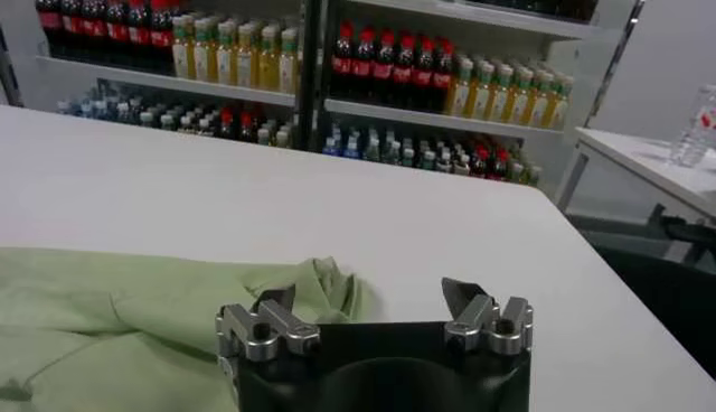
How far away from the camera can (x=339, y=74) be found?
1320 mm

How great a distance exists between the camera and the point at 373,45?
1.307 meters

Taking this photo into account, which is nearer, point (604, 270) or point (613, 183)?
point (604, 270)

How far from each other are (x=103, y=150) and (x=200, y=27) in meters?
0.891

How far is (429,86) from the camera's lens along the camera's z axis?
4.421 ft

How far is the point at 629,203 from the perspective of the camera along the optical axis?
2221 millimetres

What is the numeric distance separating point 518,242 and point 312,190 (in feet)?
0.977

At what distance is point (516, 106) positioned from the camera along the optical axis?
1.362 m

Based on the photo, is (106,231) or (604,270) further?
(604,270)

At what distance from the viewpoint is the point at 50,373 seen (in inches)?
10.12

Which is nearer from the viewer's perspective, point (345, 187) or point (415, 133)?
point (345, 187)

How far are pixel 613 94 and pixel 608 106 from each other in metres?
0.062

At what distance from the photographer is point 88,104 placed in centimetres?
139.1

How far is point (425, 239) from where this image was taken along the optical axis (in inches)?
18.82

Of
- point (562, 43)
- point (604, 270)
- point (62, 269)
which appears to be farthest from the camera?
point (562, 43)

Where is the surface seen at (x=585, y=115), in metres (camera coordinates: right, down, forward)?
(0.783, -0.330, 1.289)

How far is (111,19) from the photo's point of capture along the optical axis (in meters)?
1.242

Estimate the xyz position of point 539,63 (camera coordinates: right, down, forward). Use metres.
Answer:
(0.742, -0.613, 1.539)

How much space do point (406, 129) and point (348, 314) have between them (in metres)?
1.371

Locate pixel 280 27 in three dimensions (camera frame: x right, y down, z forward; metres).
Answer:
(-0.296, -0.659, 1.333)

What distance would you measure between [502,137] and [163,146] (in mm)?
1429

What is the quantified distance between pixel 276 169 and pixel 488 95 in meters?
1.021

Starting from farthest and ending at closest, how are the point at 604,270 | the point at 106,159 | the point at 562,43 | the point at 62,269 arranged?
the point at 562,43, the point at 106,159, the point at 604,270, the point at 62,269
